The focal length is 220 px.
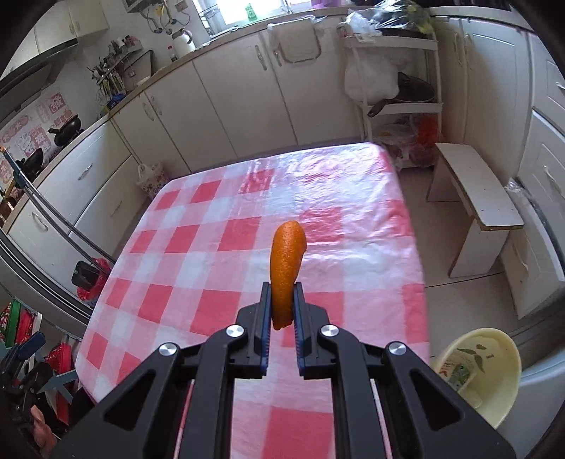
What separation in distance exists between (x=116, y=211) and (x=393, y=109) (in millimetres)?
1580

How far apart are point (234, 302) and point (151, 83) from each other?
1.297 metres

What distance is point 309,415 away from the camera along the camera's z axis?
0.430 feet

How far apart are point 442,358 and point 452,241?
0.525 m

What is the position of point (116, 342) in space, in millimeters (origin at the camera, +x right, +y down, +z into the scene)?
(-249, 159, 224)

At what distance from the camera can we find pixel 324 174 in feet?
1.037

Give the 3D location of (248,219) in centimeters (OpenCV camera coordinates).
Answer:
(-4.8, -2.4, 30.5)

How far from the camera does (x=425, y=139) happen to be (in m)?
0.731

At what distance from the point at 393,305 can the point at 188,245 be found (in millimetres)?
284

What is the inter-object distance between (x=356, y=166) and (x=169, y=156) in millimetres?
1333

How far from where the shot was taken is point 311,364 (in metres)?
0.064

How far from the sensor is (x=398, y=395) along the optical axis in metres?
0.044

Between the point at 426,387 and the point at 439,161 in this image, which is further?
the point at 439,161

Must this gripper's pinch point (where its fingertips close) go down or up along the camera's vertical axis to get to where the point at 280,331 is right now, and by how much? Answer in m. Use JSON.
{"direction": "down", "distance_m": 0.053}

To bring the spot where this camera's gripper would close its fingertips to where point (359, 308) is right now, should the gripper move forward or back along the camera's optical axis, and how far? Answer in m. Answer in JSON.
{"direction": "forward", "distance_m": 0.051}

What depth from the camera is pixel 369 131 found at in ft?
2.479

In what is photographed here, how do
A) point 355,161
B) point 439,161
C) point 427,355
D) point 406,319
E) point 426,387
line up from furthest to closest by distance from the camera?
point 439,161 → point 355,161 → point 406,319 → point 427,355 → point 426,387

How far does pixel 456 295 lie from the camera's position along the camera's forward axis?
48.8 cm

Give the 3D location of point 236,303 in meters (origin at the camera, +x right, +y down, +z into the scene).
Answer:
(-0.050, 0.072, 0.224)

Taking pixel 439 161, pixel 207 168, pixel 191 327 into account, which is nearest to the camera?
pixel 191 327

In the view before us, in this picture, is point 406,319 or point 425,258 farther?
point 425,258

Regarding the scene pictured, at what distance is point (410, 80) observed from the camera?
60.7cm

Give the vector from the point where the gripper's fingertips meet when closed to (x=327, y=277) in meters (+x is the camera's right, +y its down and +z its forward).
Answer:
(0.044, 0.004, 0.083)

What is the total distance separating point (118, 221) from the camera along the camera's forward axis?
1.104 meters

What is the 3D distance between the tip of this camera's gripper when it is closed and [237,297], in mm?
115

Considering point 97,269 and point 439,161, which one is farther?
point 97,269
